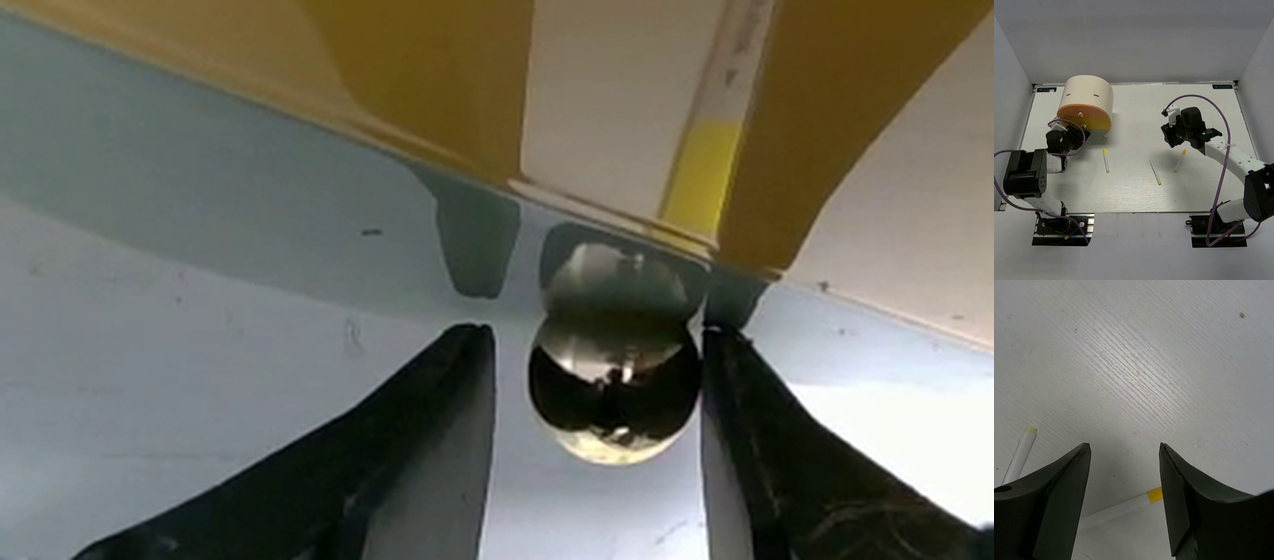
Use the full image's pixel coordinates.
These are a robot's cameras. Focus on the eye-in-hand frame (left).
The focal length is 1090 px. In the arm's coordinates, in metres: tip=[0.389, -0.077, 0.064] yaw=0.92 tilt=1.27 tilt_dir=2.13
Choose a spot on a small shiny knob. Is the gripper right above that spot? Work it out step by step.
Small shiny knob: at (612, 359)
Where the gripper would land: (593, 352)
Error right in the picture ≈ -0.006 m
Error up in the picture ≈ -0.002 m
Picture right, in the arm's axes = (cos(yaw), sin(yaw)) = (cos(0.92), sin(0.92)) = (0.606, 0.796)
Picture up, in the arm's axes = (-sin(yaw), cos(yaw)) = (-0.796, 0.606)
Move = error right × picture right + error up × picture up = -0.006 × (0.606, 0.796) + (-0.002) × (-0.796, 0.606) = (-0.002, -0.006) m
New position = tip + move = (0.389, -0.077) + (-0.002, -0.006) = (0.387, -0.083) m
Distance to move = √((-0.002)² + (-0.006)²) = 0.006 m
Lined up (within 0.02 m)? 0.006 < 0.02, so yes
